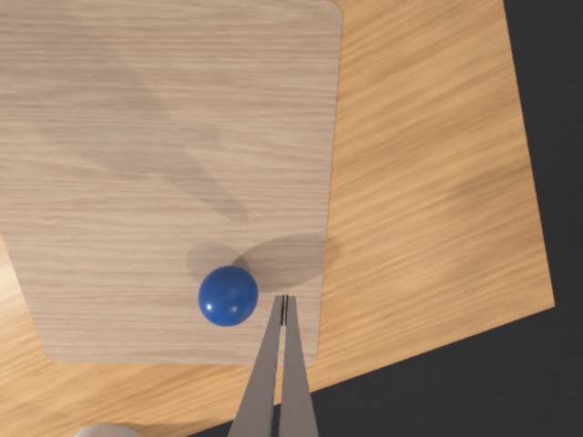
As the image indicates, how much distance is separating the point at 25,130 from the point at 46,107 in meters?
0.025

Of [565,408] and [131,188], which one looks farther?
[565,408]

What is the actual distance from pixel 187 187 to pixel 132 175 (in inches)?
1.62

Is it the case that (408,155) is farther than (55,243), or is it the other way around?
(55,243)

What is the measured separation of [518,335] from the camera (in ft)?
4.029

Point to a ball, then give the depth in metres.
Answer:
(228,296), 0.188 metres

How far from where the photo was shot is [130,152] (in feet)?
0.642

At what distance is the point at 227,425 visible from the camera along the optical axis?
1.411 metres

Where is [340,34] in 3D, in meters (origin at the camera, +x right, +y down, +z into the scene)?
(0.032, -0.120, 0.172)

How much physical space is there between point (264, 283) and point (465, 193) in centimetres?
18.0

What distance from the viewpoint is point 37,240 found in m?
0.218

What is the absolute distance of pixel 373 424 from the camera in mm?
1421

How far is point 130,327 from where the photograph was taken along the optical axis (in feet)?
0.816

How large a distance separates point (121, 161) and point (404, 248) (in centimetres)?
23.5

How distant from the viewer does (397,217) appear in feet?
0.707

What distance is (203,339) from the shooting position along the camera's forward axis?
254mm

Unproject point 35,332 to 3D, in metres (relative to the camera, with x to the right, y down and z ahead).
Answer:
(-0.242, 0.108, 0.251)

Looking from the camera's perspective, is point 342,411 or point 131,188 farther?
point 342,411
